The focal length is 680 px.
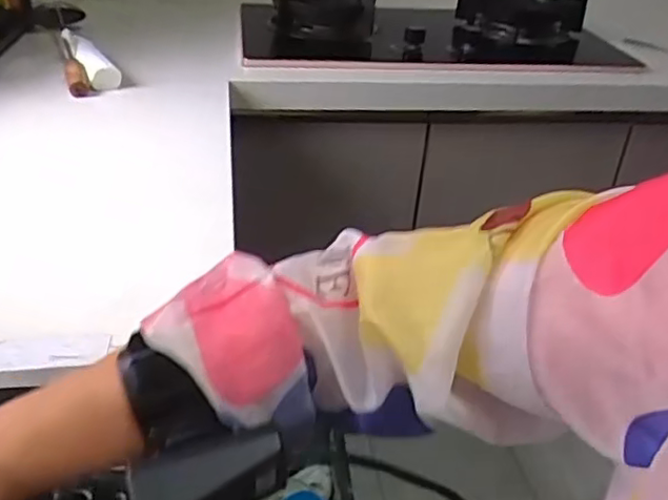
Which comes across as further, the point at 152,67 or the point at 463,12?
the point at 463,12

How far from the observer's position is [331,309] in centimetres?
31.8

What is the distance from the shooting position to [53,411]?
297mm

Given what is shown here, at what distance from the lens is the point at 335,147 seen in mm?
1182

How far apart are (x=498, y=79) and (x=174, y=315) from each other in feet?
3.25

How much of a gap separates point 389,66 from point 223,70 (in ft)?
0.95

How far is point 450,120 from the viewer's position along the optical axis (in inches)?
46.87

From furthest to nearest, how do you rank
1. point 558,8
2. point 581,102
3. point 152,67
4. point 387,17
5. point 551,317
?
point 387,17 → point 558,8 → point 581,102 → point 152,67 → point 551,317

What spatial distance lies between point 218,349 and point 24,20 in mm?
1136

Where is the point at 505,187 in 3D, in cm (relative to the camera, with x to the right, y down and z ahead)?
(32.5, -11.9, 128.4)

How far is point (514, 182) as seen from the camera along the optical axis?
128.0cm

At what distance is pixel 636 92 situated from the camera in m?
1.22

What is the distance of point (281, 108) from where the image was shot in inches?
43.96

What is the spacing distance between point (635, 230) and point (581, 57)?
114.3cm

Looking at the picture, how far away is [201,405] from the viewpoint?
304mm

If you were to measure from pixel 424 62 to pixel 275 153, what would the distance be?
0.31m

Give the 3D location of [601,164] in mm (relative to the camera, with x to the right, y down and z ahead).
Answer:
(505, -162, 1282)

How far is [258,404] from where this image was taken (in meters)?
0.31

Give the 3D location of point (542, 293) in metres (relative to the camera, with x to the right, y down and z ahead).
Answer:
(0.080, 0.017, 0.263)

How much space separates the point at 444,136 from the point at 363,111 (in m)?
0.16

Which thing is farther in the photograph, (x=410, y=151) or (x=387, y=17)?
(x=387, y=17)

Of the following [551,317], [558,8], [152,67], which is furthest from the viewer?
[558,8]
